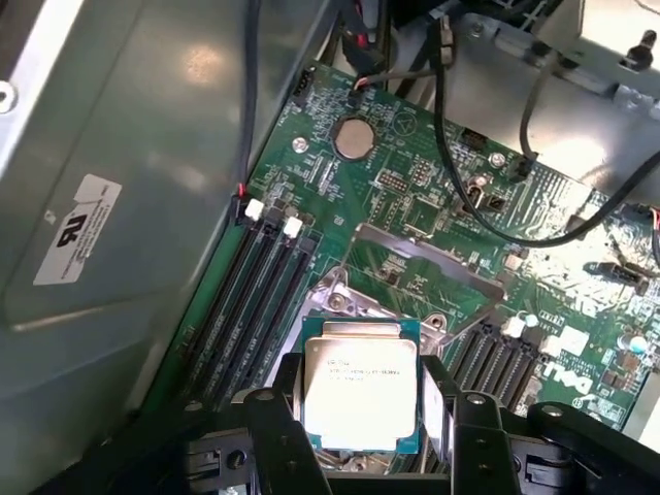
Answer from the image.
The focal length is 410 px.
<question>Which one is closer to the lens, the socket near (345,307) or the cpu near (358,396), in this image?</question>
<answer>the cpu</answer>
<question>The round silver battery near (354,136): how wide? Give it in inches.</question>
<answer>roughly 0.8 in</answer>
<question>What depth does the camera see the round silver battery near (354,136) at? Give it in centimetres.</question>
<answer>roughly 20.5 cm</answer>
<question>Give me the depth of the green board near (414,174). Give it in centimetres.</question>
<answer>roughly 20.9 cm</answer>
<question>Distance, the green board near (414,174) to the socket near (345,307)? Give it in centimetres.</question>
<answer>roughly 7.7 cm</answer>
